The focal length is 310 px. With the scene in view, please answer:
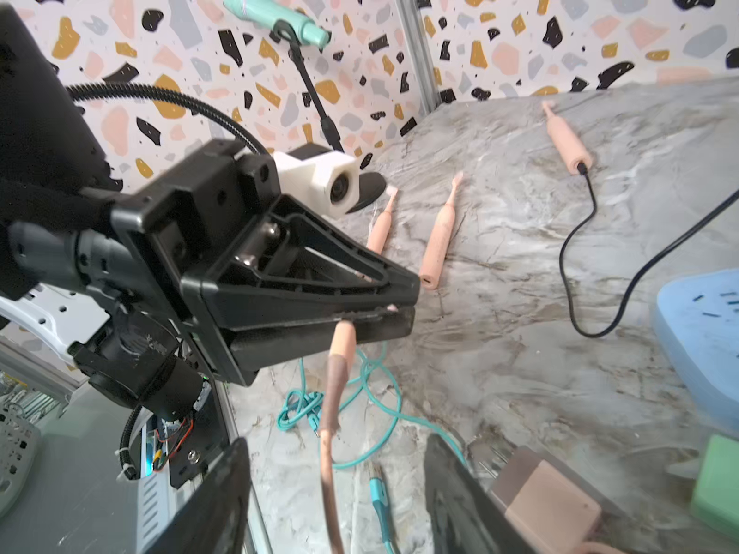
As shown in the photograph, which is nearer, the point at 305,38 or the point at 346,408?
the point at 346,408

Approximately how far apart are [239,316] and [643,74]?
0.681 meters

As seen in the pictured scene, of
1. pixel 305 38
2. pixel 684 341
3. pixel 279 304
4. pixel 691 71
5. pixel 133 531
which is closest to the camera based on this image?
pixel 279 304

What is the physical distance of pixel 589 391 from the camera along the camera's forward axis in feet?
0.806

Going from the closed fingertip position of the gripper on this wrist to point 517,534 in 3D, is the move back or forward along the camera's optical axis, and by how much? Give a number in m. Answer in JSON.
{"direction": "back", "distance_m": 0.029}

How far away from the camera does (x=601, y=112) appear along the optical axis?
0.486m

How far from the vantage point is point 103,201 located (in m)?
0.131

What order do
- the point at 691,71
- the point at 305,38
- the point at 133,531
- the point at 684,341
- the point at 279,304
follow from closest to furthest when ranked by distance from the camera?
1. the point at 279,304
2. the point at 684,341
3. the point at 133,531
4. the point at 305,38
5. the point at 691,71

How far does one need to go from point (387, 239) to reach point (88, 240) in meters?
0.385

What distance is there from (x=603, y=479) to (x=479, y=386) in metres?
0.090

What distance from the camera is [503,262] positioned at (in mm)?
359

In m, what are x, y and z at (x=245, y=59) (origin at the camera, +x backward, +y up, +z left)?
(-0.574, 0.391, 0.239)

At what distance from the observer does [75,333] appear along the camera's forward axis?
0.907 feet

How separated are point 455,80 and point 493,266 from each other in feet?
1.889

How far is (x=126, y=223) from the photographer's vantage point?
0.094 metres

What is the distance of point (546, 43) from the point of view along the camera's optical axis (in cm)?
58.0

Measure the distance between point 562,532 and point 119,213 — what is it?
253 mm

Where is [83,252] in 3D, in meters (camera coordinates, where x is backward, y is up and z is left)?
(-0.127, 0.010, 0.129)

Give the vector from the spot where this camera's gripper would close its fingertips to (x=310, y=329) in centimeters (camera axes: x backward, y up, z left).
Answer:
(-3.0, 3.0, 1.5)

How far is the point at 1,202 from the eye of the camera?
0.109m

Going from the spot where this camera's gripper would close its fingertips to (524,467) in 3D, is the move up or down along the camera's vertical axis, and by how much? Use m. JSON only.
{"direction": "down", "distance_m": 0.060}

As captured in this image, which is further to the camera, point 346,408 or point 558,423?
point 346,408

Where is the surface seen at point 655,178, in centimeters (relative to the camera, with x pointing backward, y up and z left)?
(-36.1, 9.7, -29.9)

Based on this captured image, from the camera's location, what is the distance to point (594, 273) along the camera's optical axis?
310mm

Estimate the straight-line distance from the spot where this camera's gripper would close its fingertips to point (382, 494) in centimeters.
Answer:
17.6

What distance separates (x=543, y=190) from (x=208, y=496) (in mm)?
457

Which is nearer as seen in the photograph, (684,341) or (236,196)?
(236,196)
